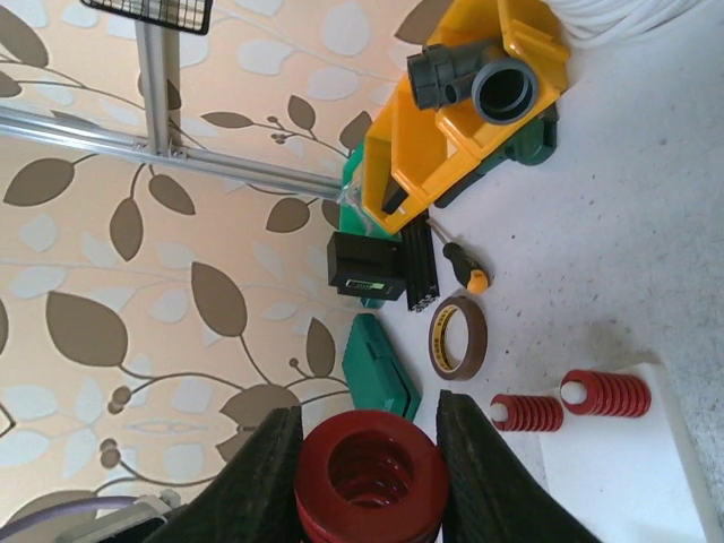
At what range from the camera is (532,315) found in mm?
427

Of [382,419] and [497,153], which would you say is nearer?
[382,419]

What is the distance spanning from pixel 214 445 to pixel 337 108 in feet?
1.891

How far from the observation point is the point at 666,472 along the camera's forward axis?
0.275 meters

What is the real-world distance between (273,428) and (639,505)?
31.8 cm

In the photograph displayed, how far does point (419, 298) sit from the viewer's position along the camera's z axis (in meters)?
0.617

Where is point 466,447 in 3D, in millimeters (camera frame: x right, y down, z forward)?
(17, 28, 68)

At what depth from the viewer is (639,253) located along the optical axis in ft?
1.080

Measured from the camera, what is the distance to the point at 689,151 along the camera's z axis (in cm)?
30.4

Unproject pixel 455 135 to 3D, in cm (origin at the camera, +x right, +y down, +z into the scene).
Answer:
(10.9, -15.2, 49.5)

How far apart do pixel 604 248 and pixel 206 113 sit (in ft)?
2.041

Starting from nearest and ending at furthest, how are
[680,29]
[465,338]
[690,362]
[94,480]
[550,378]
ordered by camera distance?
1. [690,362]
2. [680,29]
3. [550,378]
4. [465,338]
5. [94,480]

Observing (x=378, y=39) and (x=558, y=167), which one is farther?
(x=378, y=39)

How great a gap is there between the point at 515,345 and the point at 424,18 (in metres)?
0.400

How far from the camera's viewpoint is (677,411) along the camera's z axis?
0.932ft

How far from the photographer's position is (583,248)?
37.9 centimetres

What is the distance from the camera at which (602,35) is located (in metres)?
0.349

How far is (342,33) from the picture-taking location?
55.5cm

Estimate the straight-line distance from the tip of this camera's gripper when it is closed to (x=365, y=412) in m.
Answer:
0.004

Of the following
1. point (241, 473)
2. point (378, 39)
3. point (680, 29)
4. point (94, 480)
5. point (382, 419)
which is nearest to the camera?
point (241, 473)

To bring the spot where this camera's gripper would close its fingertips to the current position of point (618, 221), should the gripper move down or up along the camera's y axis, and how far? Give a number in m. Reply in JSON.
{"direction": "up", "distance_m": 0.072}

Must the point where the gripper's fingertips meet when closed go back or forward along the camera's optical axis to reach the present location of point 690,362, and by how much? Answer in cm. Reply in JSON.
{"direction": "forward", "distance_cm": 18.8}

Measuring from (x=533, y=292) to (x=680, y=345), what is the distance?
14.8 centimetres

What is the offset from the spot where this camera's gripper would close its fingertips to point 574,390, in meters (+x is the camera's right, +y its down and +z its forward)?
(0.139, 0.045, 0.187)

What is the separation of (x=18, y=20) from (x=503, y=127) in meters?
0.621

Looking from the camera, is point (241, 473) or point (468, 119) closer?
point (241, 473)

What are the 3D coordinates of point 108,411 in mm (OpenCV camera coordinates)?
(-389, 219, 675)
